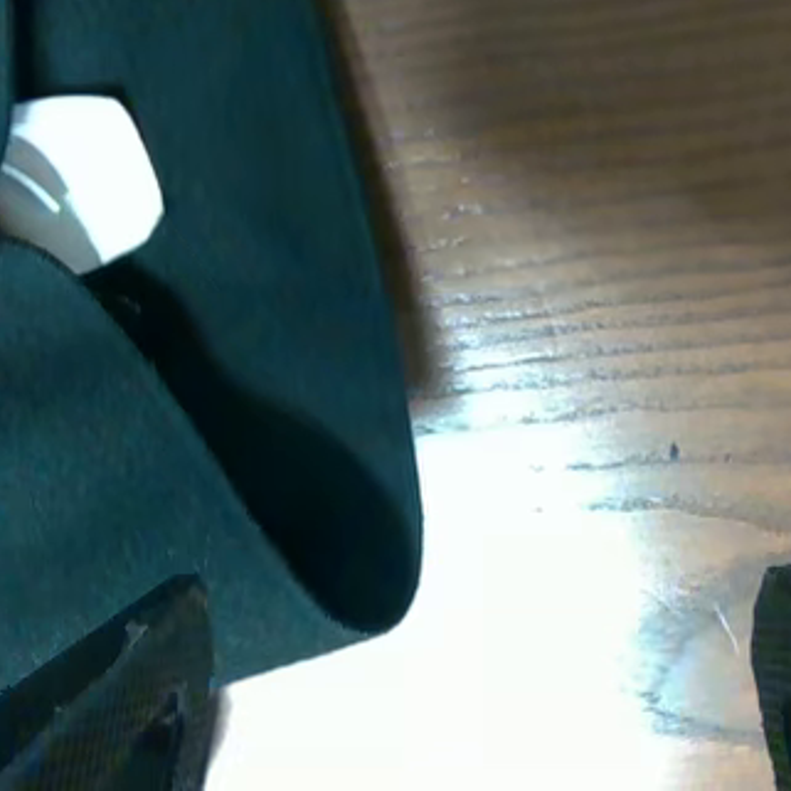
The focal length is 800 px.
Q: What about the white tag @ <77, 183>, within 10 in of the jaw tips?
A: Yes.
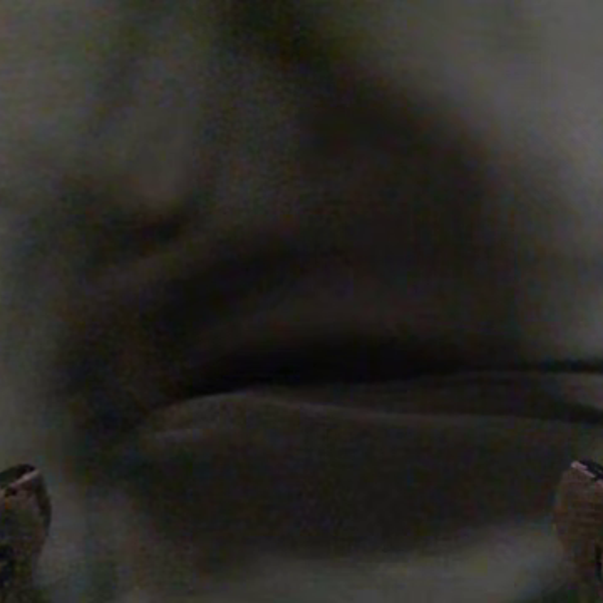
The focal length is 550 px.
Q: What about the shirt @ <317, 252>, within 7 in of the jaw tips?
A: Yes.
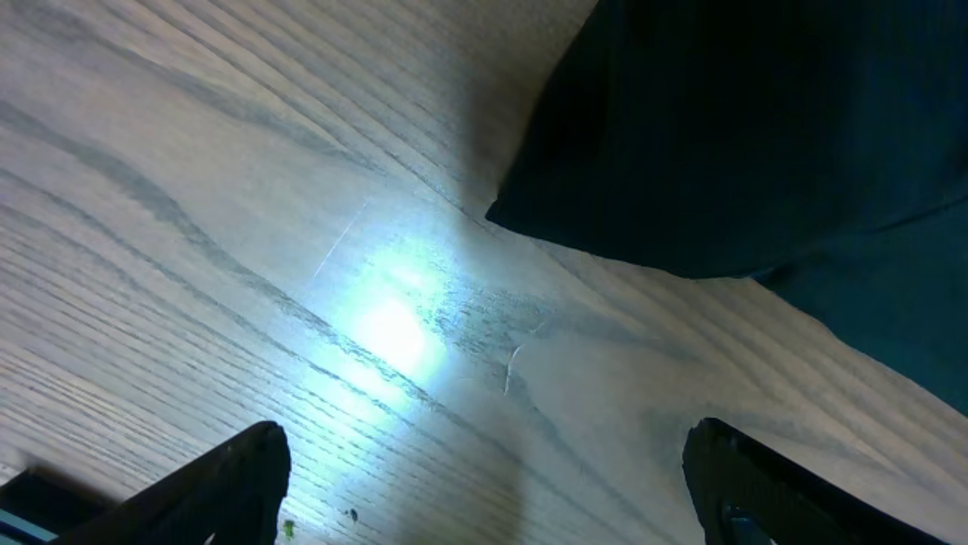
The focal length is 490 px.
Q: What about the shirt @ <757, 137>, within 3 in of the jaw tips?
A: No.
